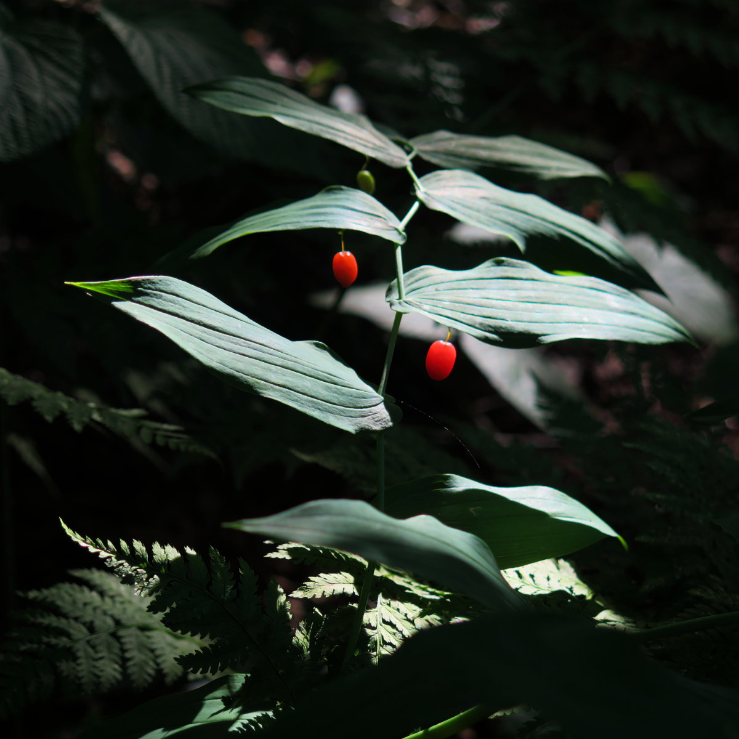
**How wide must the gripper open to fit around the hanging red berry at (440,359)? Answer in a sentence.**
The span of the hanging red berry at (440,359) from edge to edge is 0.008 m.

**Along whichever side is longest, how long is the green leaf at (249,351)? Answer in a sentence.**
The estimate for the length of the green leaf at (249,351) is 0.087 m.

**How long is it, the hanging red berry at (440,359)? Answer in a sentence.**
The span of the hanging red berry at (440,359) along its longest direction is 0.014 m.

